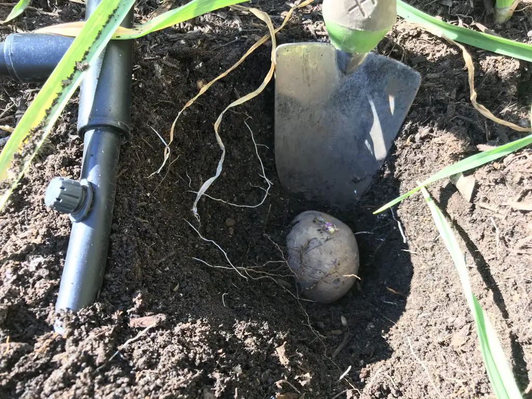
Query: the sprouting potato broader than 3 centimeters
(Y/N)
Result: Y
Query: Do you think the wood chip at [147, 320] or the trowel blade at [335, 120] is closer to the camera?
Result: the wood chip
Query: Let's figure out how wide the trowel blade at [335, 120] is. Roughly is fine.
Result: 9 centimeters
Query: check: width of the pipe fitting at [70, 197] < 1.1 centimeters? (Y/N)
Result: N
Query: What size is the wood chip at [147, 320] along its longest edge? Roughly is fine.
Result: 2 centimeters
